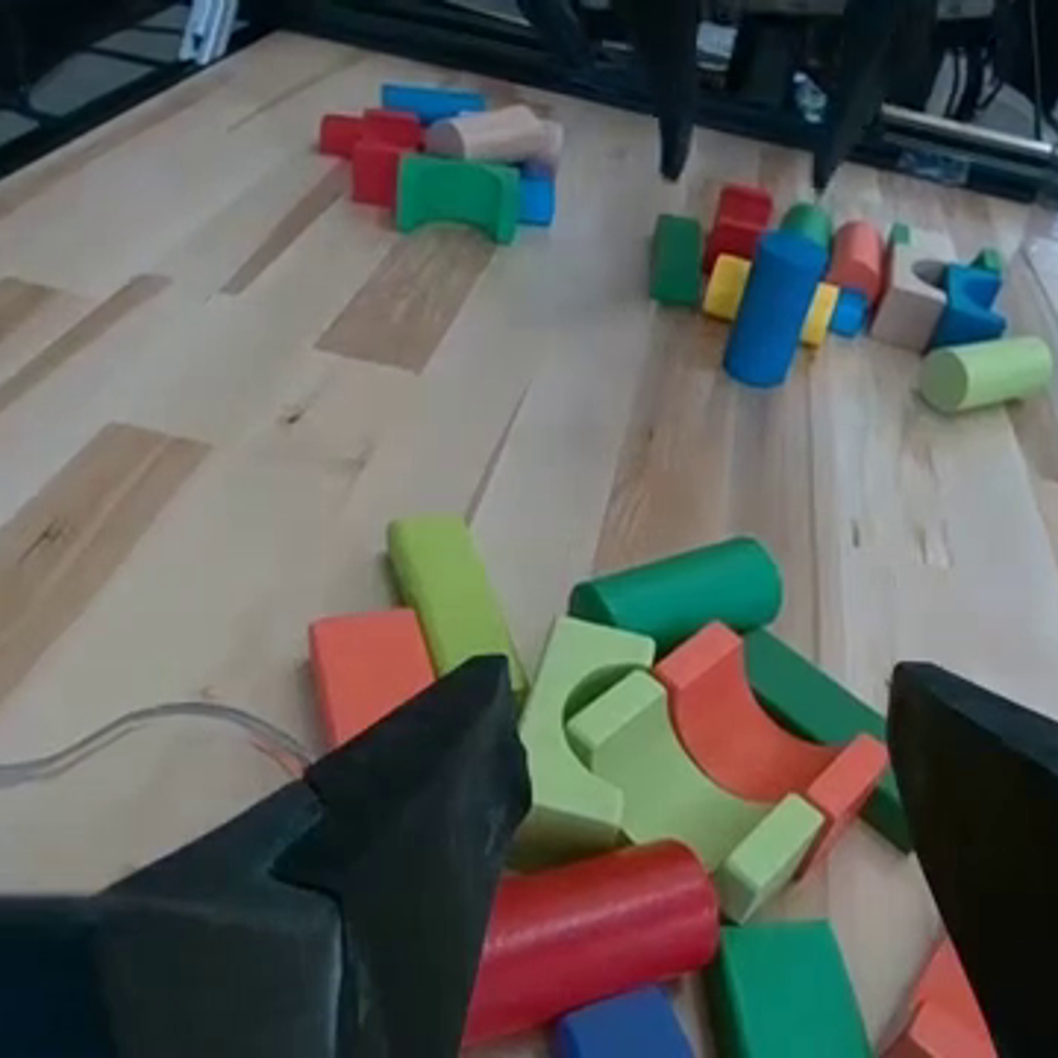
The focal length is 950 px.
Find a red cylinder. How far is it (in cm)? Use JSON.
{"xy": [606, 924], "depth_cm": 20.0}
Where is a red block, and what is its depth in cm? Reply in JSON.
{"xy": [377, 157], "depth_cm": 48.7}
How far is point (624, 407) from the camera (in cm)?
40.1
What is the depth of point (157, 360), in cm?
36.4
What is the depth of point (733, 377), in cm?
43.6
